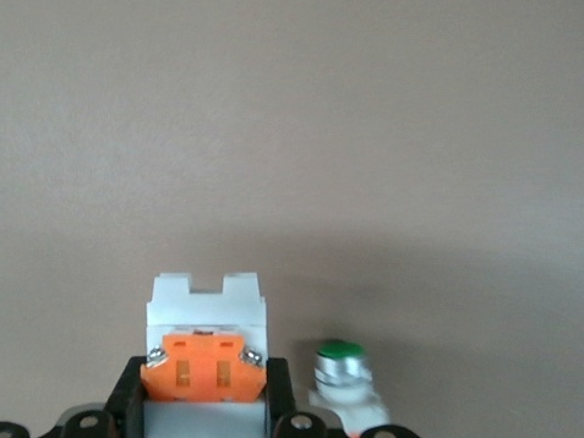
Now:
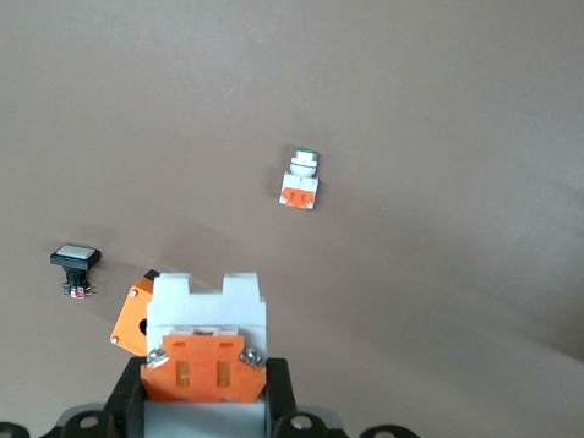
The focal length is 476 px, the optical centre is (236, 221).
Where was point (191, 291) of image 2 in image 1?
moved
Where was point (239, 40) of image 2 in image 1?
[162, 183]
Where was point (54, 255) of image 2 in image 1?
out of view
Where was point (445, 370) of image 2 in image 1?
out of view
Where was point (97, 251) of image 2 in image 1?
out of view
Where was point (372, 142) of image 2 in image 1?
[456, 299]
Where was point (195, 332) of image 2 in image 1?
moved
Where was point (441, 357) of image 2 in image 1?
out of view
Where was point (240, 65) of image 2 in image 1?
[176, 225]
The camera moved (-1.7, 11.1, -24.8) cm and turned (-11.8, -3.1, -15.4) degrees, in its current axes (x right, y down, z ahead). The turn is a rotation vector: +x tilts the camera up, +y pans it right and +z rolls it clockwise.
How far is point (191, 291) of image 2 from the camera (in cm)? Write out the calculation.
In image 1: it moved, so can't triangulate
Depth by eye ≈ 15.3 cm
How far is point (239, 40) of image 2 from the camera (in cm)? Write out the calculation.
In image 1: (162, 183)
Lens distortion: small
Corrected for the turn = (162, 183) rotated by (11.8, 3.1, 15.4) degrees = (212, 67)
Parallax in x = 212 - 239 = -27 px
Pixels from centre = 212 - 236 = -24 px
Depth = (focal length × move right - pixels from centre × move ahead) / parallax = (476 × (-1.7) - (-24) × (-24.8)) / (-27) = (-809.2 - 595.2) / (-27) = -1404.4 / (-27) = 52.0 cm
